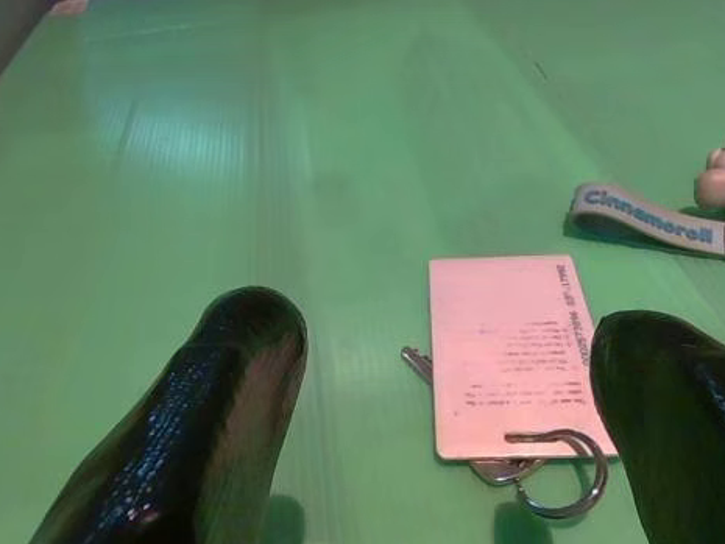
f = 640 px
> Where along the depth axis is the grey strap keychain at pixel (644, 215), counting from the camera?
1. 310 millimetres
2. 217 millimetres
2
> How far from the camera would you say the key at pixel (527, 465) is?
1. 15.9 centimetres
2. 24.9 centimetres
1
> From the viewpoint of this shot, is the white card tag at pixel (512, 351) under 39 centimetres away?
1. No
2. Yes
2
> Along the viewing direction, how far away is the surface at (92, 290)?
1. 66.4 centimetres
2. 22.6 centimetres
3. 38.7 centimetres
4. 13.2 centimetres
2
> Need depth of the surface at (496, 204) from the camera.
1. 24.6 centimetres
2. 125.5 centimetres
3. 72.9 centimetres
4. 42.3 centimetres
1
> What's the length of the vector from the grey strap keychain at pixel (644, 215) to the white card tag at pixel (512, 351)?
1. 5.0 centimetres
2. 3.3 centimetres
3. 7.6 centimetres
3
